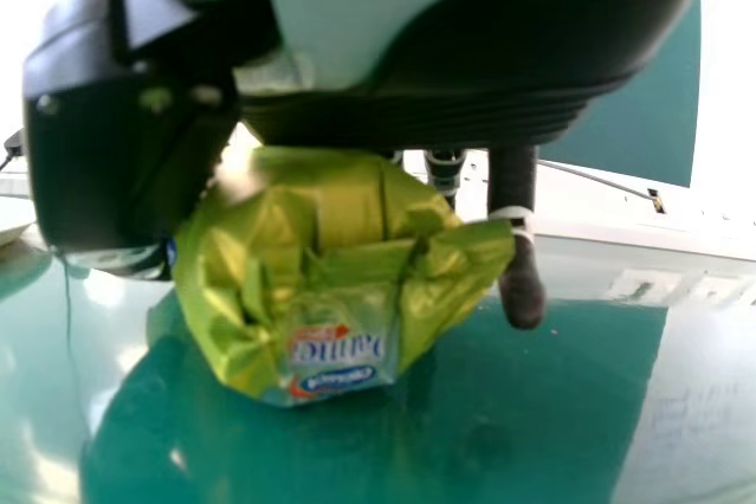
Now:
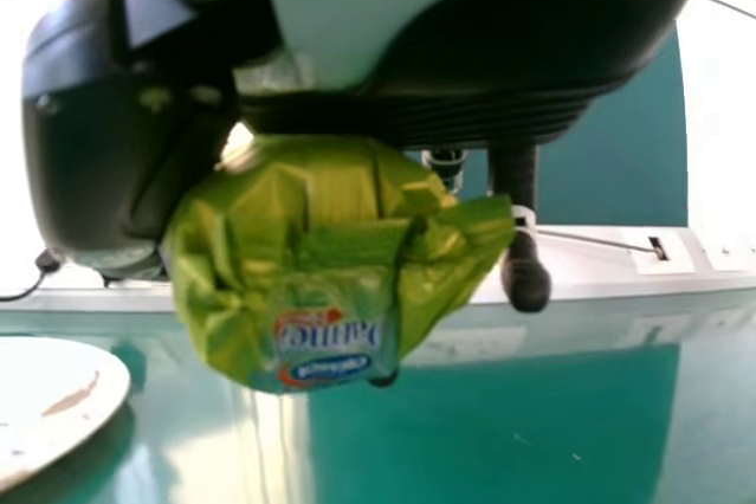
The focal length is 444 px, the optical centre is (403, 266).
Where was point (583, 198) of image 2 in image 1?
[585, 138]
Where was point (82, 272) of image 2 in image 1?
hidden
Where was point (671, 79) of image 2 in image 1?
[689, 37]
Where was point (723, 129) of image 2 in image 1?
[736, 98]
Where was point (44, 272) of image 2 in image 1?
[12, 153]
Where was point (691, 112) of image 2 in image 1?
[706, 74]
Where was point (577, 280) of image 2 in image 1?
[572, 218]
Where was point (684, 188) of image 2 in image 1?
[690, 149]
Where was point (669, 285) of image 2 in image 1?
[663, 239]
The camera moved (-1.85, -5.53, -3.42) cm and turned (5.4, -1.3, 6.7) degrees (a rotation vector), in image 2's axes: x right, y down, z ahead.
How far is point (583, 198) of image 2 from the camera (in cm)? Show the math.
In image 1: (585, 138)
Lens distortion: too large to triangulate
Depth by eye ≈ 67.0 cm
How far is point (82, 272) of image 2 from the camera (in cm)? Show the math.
In image 1: hidden, so can't triangulate
Depth by eye ≈ 51.0 cm
